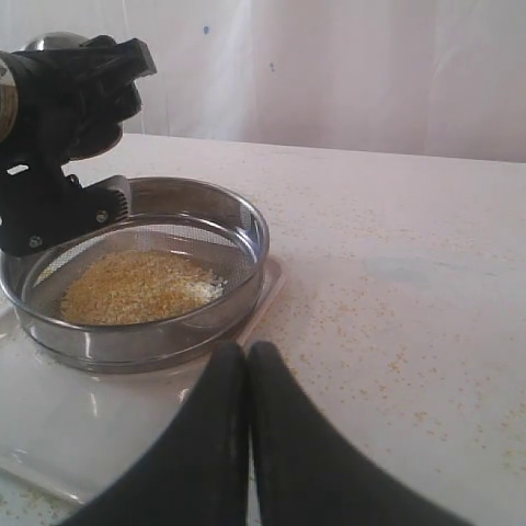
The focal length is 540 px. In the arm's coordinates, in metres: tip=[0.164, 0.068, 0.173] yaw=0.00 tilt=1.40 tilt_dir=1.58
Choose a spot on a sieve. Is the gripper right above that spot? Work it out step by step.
Sieve: pixel (250, 232)
Spot straight below the gripper: below the image
Offset right in the image: about 0.010 m
Offset up in the image: about 0.310 m
Image right, in the arm's axes = (cos(yaw), sin(yaw)) = (cos(0.00), sin(0.00)) = (1.000, 0.000)
Image up, in the arm's axes = (-sin(yaw), cos(yaw)) = (0.000, 1.000)
Move = offset right * image right + offset up * image up = 0.010 * (1.000, 0.000) + 0.310 * (0.000, 1.000) = (0.010, 0.310) m
New position = tip + move = (0.164, 0.068) + (0.010, 0.310) = (0.174, 0.378) m
Length of the move = sqrt(0.010^2 + 0.310^2) = 0.310 m
Lined up (within 0.02 m)? 0.310 >= 0.02, so no
